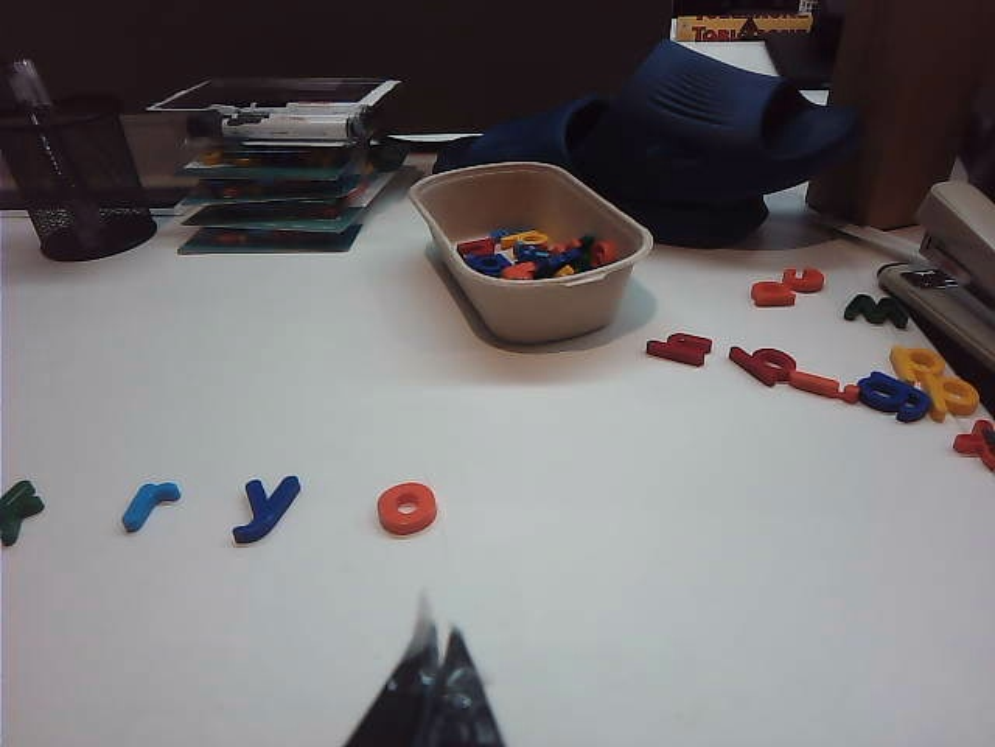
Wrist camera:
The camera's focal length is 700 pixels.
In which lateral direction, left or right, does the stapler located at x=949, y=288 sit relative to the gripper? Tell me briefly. Looks like right.
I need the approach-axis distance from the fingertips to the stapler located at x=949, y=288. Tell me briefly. About 0.314 m along the axis.
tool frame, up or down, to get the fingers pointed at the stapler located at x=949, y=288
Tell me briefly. Move down.
